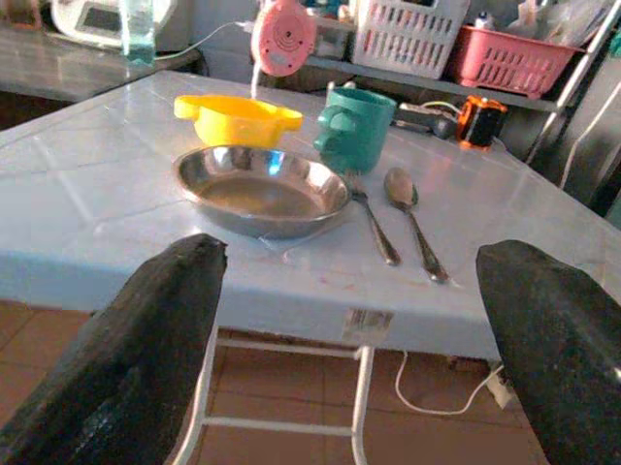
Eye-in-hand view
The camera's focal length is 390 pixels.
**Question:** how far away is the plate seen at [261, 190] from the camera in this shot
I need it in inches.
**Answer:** 15.6in

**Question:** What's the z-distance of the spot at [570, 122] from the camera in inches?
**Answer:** 38.5in

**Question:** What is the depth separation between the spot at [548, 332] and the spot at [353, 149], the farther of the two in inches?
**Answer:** 15.6in

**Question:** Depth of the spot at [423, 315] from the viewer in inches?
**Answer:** 11.2in

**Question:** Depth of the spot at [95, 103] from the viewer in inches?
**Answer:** 22.9in

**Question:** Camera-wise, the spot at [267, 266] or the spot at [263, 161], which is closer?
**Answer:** The spot at [267, 266]

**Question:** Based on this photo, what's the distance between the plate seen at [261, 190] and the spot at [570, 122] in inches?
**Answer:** 36.5in

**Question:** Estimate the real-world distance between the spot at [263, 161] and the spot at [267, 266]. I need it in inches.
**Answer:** 6.6in

